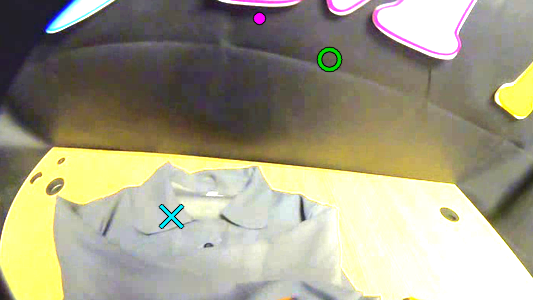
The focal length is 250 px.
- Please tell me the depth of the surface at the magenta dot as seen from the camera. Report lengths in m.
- 0.276 m.
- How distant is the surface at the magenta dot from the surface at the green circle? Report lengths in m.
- Around 0.116 m, point to point.
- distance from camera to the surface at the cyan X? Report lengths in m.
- Somewhere near 0.347 m.
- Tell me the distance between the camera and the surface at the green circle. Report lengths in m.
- Somewhere near 0.309 m.
